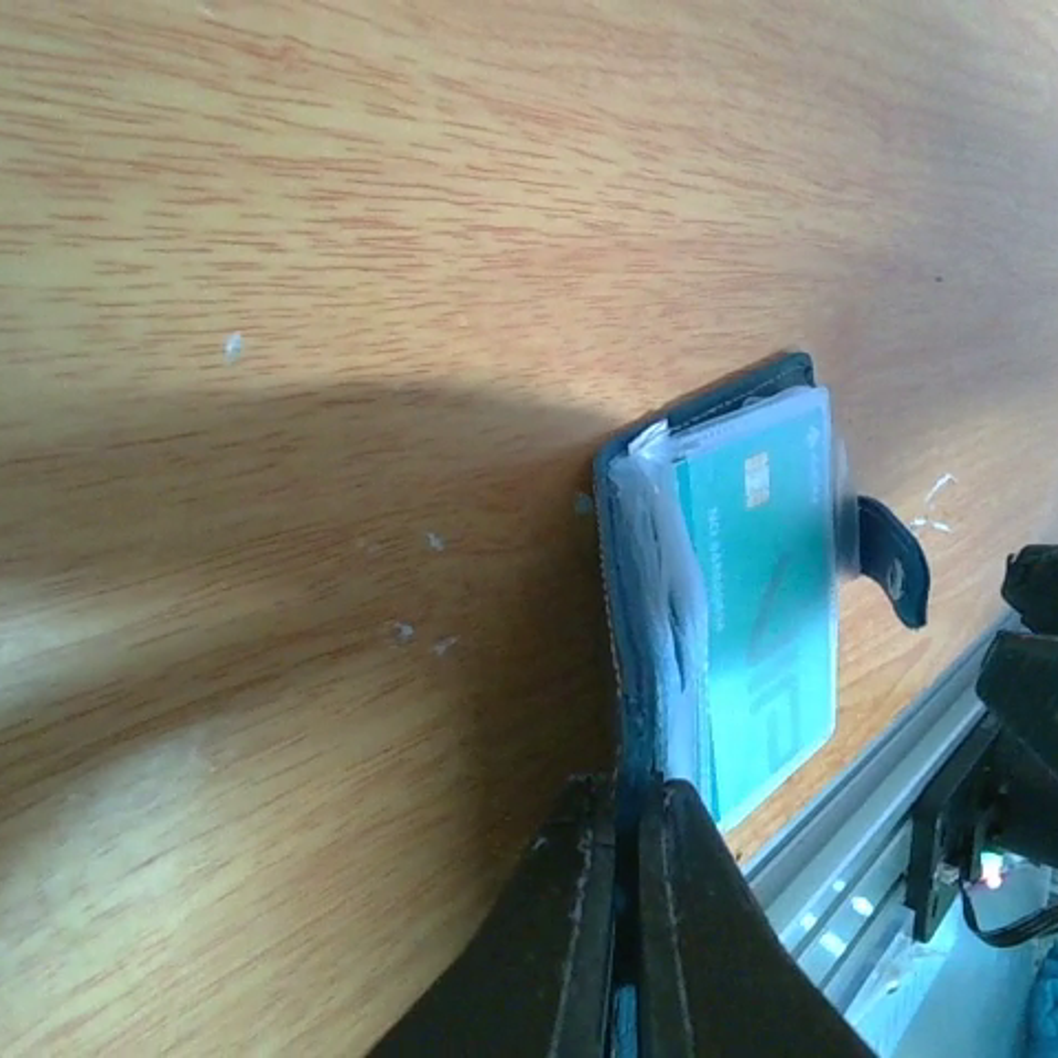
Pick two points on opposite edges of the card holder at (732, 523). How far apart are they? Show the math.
Real size ≈ 9.6 cm
Edges: (747, 372), (784, 781)
Size in pixels = √((784 - 747)² + (781 - 372)²) = 411 px
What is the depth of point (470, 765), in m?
0.140
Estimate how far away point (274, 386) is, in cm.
10.2
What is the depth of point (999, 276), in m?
0.329
